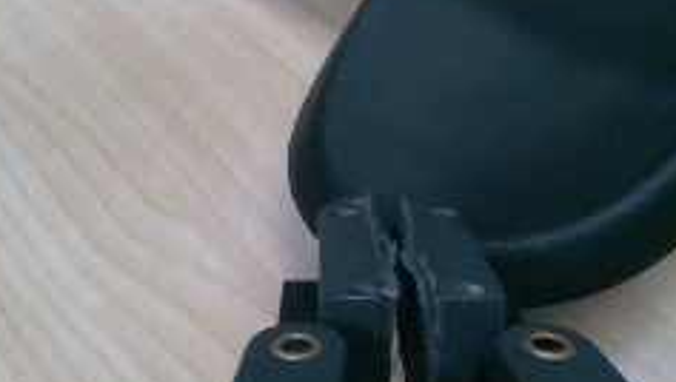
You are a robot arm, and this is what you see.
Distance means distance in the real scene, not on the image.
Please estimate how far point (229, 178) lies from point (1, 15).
Around 0.151 metres

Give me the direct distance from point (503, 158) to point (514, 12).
Around 0.051 metres

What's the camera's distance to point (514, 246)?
Around 0.096 metres

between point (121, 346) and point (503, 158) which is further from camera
Point (121, 346)

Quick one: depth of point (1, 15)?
Around 0.256 metres

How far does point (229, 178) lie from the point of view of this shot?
Around 0.174 metres

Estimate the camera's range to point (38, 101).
Around 0.216 metres

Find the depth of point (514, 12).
Around 0.146 metres

